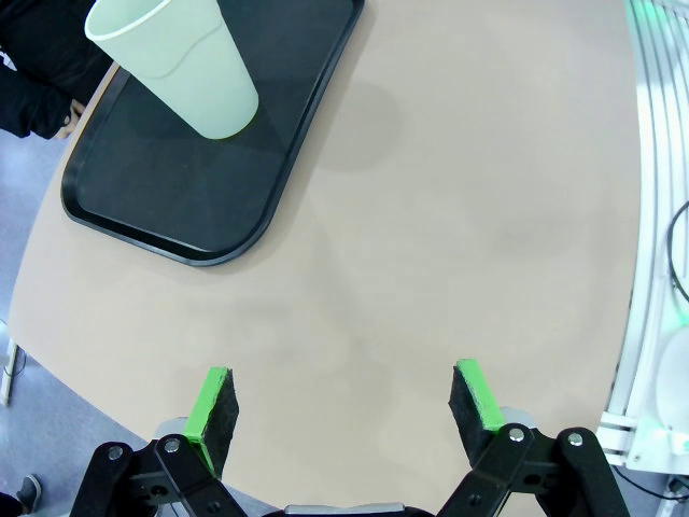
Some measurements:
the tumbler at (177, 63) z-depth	8.6 inches
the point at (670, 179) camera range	15.3 inches
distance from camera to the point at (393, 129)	12.1 inches
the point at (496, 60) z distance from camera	12.2 inches
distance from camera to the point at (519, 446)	3.3 inches
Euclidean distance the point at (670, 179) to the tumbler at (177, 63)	23.0 inches
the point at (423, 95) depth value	12.3 inches
